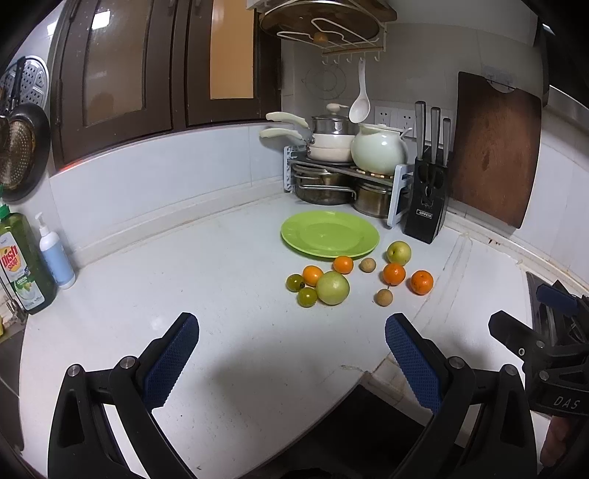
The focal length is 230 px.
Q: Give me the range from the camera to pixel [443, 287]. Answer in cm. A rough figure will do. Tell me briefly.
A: 36 cm or so.
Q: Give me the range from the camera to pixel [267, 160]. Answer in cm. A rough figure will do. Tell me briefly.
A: 71 cm or so.
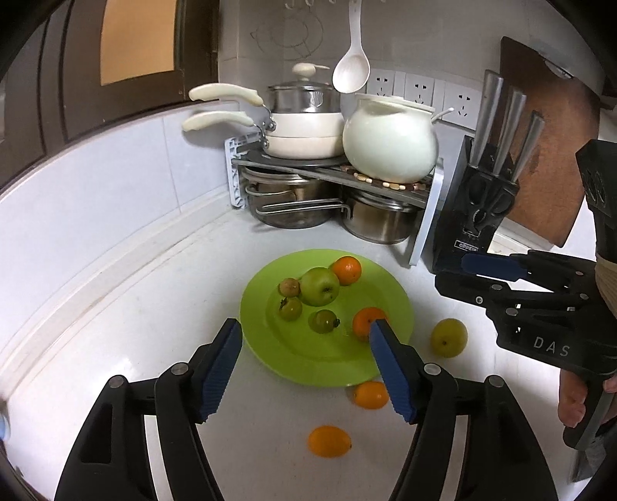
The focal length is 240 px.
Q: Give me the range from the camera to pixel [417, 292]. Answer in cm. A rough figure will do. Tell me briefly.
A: 34 cm or so.
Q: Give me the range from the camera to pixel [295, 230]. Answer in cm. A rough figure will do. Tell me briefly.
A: 46 cm or so.
